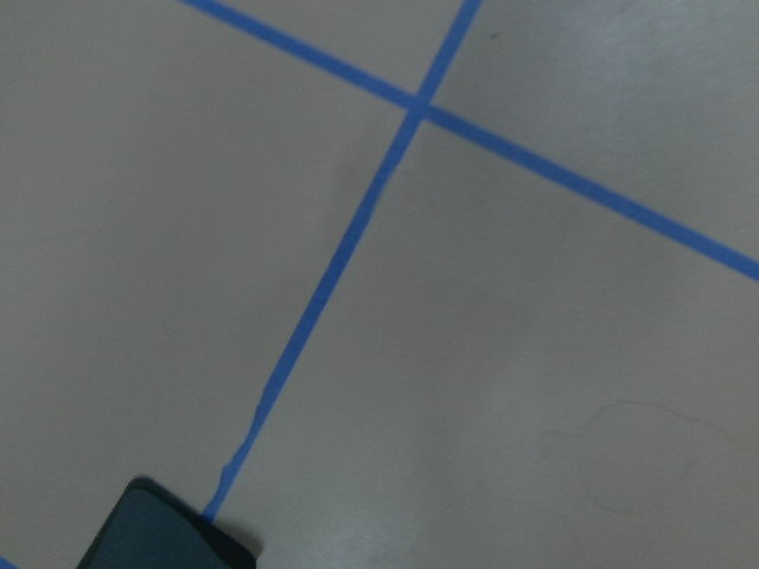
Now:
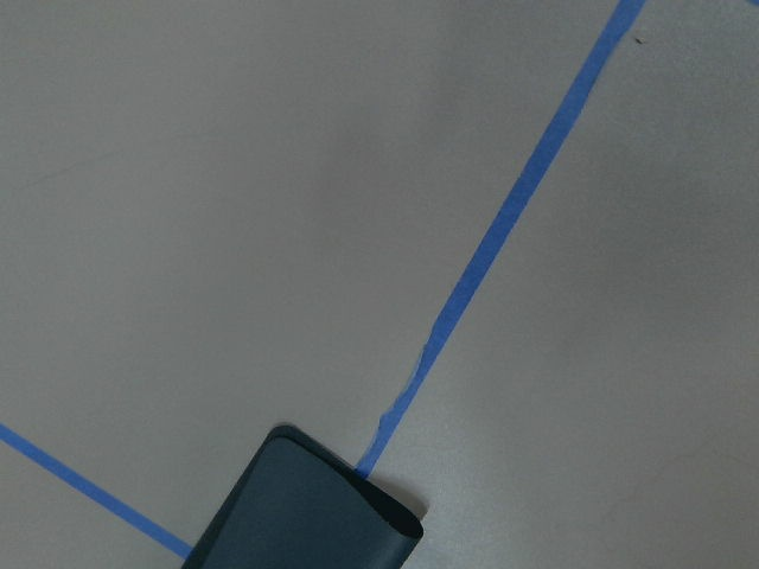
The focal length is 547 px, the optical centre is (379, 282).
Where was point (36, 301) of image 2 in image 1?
out of view
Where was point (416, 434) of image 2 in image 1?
[252, 482]
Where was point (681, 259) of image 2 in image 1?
[449, 333]
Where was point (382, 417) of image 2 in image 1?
[224, 468]
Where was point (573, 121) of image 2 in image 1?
[365, 228]
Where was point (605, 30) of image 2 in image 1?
[384, 161]
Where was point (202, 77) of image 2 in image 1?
[78, 187]
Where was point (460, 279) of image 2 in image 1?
[284, 350]
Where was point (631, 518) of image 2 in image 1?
[426, 549]
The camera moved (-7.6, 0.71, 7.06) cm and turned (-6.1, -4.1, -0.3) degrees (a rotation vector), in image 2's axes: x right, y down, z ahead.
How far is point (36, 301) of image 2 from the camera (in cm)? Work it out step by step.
Same point in image 1: out of view, so can't triangulate
Depth by eye ≈ 33.0 cm
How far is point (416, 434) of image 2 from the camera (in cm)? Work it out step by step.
Same point in image 1: (252, 482)
Lens distortion: small
Corrected for the turn = (252, 482) rotated by (6.1, 4.1, 0.3) degrees = (295, 415)
Disparity in x = 295 - 416 = -121 px
Pixels from centre = 295 - 379 = -84 px
Depth = (focal length × move right - pixels from centre × move ahead) / disparity = (547 × (-7.6) - (-84) × 7.06) / (-121) = (-4157.2 - (-593.04)) / (-121) = -3564.16 / (-121) = 29.5 cm
